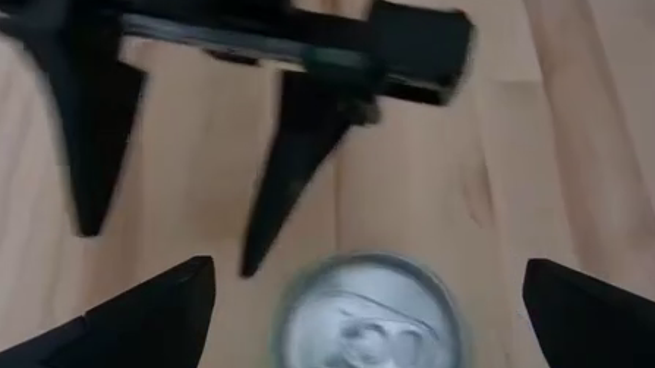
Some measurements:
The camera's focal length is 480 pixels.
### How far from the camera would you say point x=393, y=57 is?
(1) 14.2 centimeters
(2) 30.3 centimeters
1

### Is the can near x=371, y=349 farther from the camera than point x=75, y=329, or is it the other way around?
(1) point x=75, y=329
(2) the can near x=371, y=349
2

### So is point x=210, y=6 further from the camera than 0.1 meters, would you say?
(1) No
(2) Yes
2

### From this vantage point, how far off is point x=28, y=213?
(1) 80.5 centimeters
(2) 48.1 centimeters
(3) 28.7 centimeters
3

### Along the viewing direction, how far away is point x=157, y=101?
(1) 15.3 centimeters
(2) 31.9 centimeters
2

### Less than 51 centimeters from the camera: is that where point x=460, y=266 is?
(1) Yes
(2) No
1

